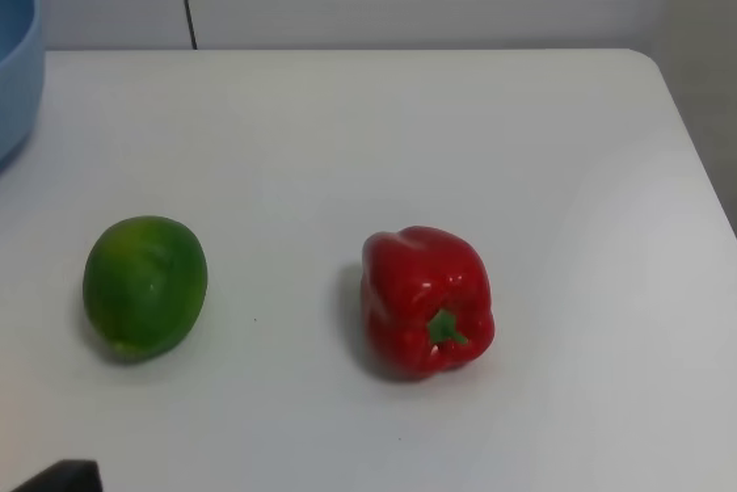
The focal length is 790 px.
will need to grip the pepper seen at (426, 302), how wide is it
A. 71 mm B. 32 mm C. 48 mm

A

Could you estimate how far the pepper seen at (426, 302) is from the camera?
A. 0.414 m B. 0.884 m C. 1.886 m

A

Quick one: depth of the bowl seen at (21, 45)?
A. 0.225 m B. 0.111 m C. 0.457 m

C

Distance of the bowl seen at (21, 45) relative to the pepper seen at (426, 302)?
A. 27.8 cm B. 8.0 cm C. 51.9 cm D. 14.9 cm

A

